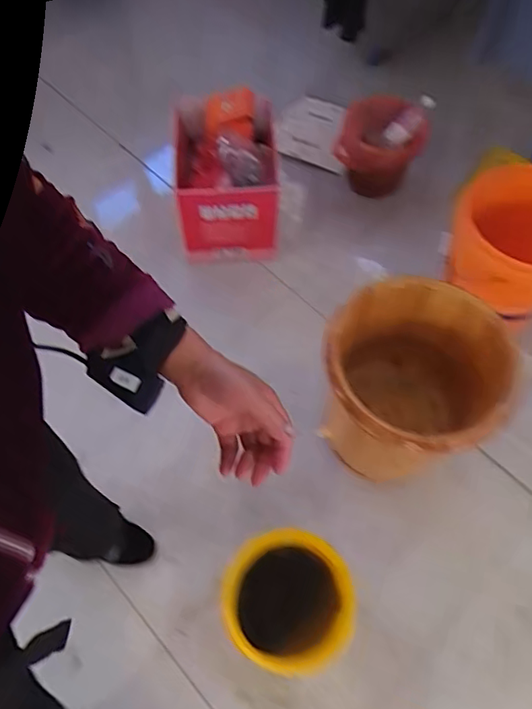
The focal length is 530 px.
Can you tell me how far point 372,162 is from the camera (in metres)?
1.526

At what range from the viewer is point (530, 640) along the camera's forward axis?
1.079 metres

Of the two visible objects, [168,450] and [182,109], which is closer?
[168,450]

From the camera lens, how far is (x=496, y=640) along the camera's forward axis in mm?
1074

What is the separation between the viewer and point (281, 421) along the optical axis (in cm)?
47.4

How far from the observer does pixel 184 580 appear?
1.135 m

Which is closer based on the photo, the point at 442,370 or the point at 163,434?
the point at 442,370

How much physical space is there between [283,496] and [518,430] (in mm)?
579

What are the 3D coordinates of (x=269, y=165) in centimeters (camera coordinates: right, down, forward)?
(1.0, -49.8, 139.6)

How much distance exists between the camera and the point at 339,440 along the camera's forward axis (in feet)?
3.945

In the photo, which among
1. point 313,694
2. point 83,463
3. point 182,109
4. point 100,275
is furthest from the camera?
point 182,109

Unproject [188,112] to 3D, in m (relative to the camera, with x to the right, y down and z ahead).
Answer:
(-0.218, -0.678, 1.481)

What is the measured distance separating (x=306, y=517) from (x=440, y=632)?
34.8 cm

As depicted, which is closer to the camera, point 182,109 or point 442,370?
point 442,370

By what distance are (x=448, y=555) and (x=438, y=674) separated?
22.5 cm

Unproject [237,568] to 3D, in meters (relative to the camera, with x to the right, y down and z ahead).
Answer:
(-0.057, 0.425, 1.051)

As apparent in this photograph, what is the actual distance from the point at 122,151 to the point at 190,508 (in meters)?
1.283

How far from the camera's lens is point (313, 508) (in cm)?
118.8

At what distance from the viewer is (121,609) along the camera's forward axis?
110.0 cm

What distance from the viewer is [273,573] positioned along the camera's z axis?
102.6cm

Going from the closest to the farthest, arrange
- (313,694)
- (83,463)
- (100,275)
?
(100,275), (313,694), (83,463)

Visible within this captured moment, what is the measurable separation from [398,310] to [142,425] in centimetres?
61.9

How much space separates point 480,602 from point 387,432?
0.498m
